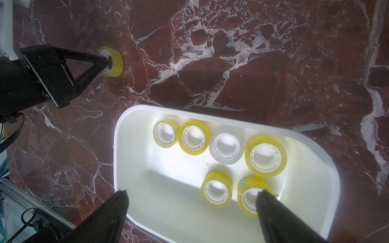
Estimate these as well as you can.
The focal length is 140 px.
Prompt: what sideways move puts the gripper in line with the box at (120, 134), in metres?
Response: Around 0.098 metres left.

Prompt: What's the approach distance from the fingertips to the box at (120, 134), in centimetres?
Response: Estimated 9.5 centimetres.

